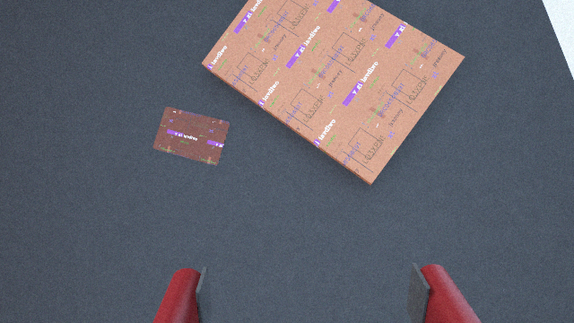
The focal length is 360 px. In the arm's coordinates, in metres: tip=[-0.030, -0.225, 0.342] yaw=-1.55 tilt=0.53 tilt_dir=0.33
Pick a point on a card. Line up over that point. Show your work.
Card: pixel (191, 135)
Spot straight below the gripper: (334, 240)
Error right in the image ≈ -0.165 m
Error up in the image ≈ 0.122 m
Image right, in the arm's axes = (cos(yaw), sin(yaw)) = (cos(-1.55), sin(-1.55)) = (0.021, -1.000)
Image up, in the arm's axes = (-sin(yaw), cos(yaw)) = (1.000, 0.021)
Move = error right × image right + error up × image up = -0.165 × (0.021, -1.000) + 0.122 × (1.000, 0.021) = (0.119, 0.168) m
New position = tip + move = (-0.030, -0.225) + (0.119, 0.168) = (0.089, -0.057) m
Distance to move = √(0.119² + 0.168²) = 0.206 m
Lined up already (within 0.02 m)? 0.206 ≥ 0.02, so no
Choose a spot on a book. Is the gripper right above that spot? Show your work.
Book: pixel (334, 74)
Spot straight below the gripper: (334, 240)
Error right in the image ≈ 0.007 m
Error up in the image ≈ 0.178 m
Image right, in the arm's axes = (cos(yaw), sin(yaw)) = (cos(-1.55), sin(-1.55)) = (0.021, -1.000)
Image up, in the arm's axes = (-sin(yaw), cos(yaw)) = (1.000, 0.021)
Move = error right × image right + error up × image up = 0.007 × (0.021, -1.000) + 0.178 × (1.000, 0.021) = (0.178, -0.003) m
New position = tip + move = (-0.030, -0.225) + (0.178, -0.003) = (0.148, -0.228) m
Distance to move = √(0.178² + (-0.003)²) = 0.178 m
Lined up (within 0.02 m)? 0.178 ≥ 0.02, so no
